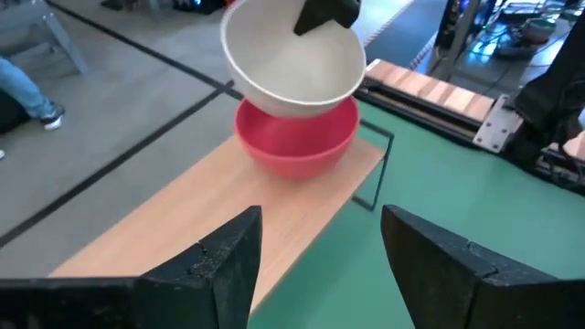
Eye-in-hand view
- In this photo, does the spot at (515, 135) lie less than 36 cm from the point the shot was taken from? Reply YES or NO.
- NO
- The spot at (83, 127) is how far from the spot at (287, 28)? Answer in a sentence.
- Going straight from the spot at (287, 28) to the spot at (83, 127) covers 220.6 cm.
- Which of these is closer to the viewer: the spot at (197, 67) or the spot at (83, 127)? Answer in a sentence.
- Out of the spot at (197, 67) and the spot at (83, 127), closest to the camera is the spot at (83, 127).
